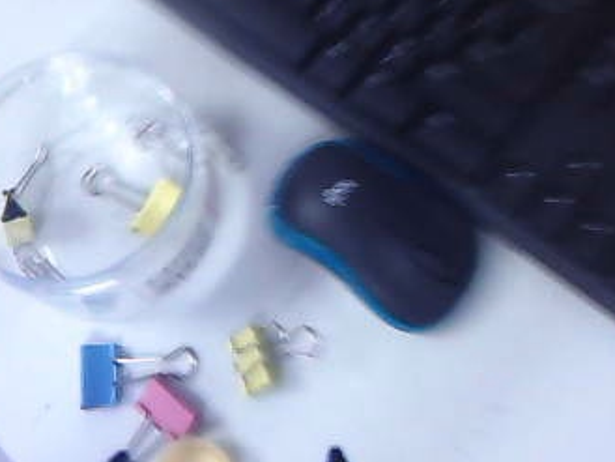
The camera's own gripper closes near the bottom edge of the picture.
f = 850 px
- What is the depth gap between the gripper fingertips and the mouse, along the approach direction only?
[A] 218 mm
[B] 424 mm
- A
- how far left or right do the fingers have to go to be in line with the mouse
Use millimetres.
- right: 19 mm
